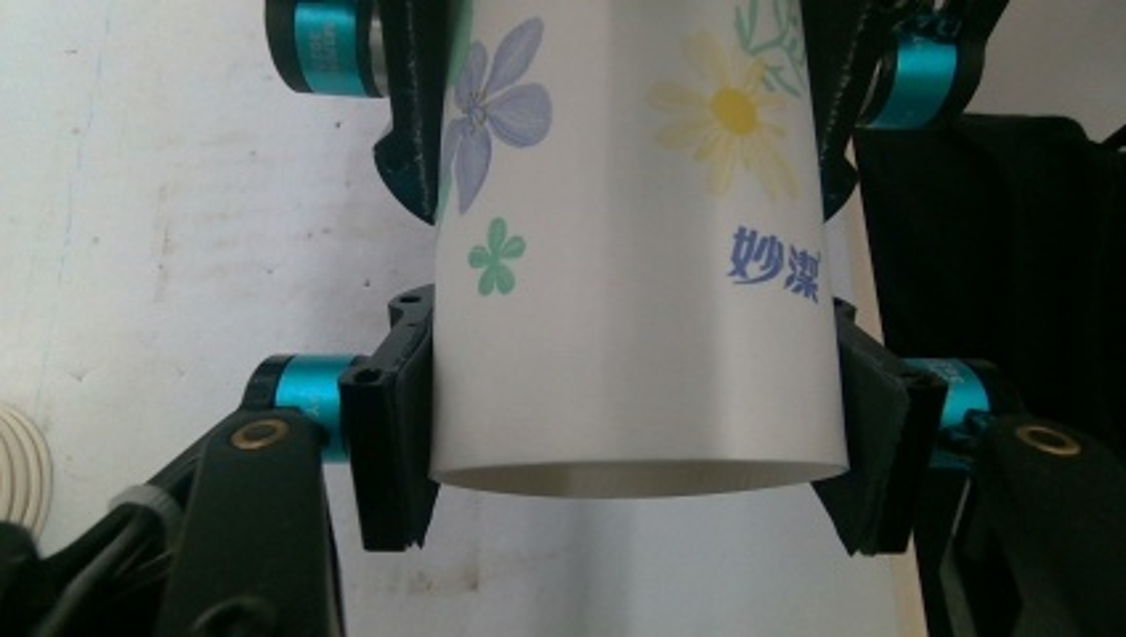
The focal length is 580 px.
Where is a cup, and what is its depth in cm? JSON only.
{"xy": [636, 266], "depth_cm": 5.7}
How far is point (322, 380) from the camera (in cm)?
7.0
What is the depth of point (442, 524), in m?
0.192
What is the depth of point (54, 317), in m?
0.211
